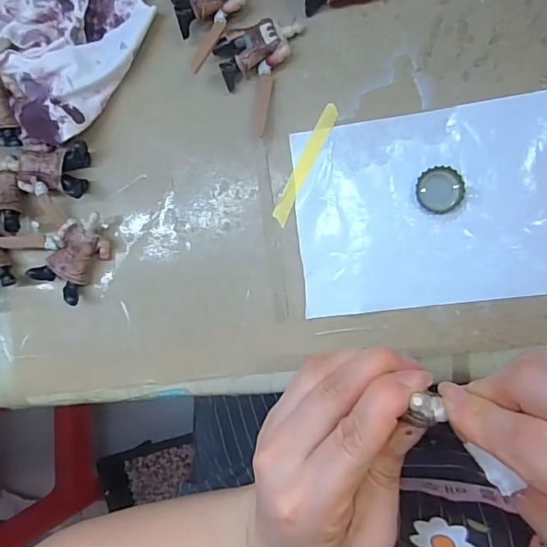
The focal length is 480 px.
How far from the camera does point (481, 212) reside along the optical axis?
0.29 meters

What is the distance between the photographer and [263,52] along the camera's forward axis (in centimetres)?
29.6

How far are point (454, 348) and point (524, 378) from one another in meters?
0.12

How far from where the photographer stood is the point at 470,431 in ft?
0.63

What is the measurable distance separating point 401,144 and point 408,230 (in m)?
0.05

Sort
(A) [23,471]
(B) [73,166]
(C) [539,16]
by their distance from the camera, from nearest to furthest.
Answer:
(C) [539,16] → (B) [73,166] → (A) [23,471]

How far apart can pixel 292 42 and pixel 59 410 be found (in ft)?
2.99

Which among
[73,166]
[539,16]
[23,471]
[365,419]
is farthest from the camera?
[23,471]

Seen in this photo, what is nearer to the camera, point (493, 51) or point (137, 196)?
point (493, 51)

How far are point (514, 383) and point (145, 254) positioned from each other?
237 mm

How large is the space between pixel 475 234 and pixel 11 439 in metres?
1.28

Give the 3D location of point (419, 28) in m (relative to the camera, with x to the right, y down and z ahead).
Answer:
(0.092, -0.155, 0.290)

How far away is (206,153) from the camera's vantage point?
31.9cm

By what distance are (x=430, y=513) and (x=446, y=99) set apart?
0.815 feet

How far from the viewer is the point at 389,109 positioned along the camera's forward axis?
296 millimetres

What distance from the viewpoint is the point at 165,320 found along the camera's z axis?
0.33 meters

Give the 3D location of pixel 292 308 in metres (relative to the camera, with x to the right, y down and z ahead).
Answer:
(0.012, 0.022, 0.314)

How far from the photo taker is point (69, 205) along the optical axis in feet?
1.09

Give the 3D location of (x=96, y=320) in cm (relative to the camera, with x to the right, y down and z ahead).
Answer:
(-12.4, 3.2, 33.8)

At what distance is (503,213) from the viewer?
288 millimetres

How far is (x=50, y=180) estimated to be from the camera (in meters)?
0.32

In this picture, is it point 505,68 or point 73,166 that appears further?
point 73,166
